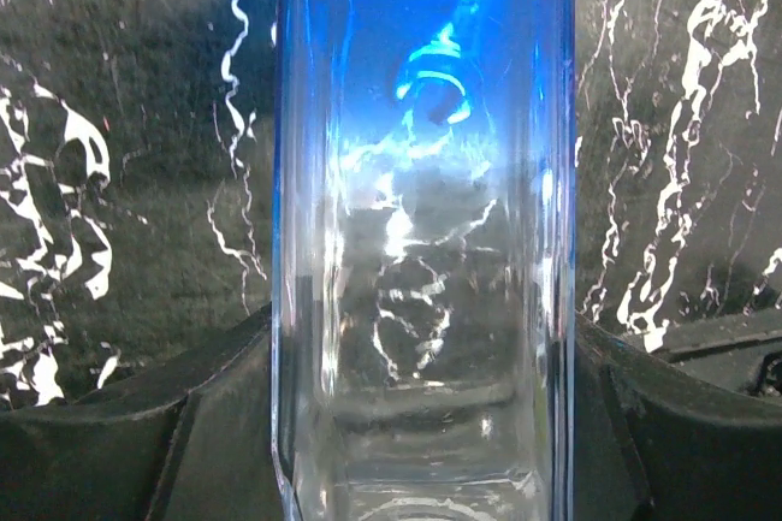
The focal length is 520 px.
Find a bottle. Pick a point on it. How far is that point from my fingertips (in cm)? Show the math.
Where the fingertips would meet: pixel (422, 299), depth ~ 14.9 cm
Bottle: pixel (424, 163), depth ~ 9.9 cm
Forward = object depth - fingertip depth = 9.9 - 14.9 = -5.0 cm
Right of the fingertips ~ 0.1 cm
Down from the fingertips ~ -3.2 cm
Distance = sqrt(forward**2 + right**2 + down**2) = sqrt((-5.0)**2 + 0.1**2 + (-3.2)**2) = 5.9 cm
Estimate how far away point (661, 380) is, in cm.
8.2
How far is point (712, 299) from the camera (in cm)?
38.6
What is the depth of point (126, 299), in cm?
22.5
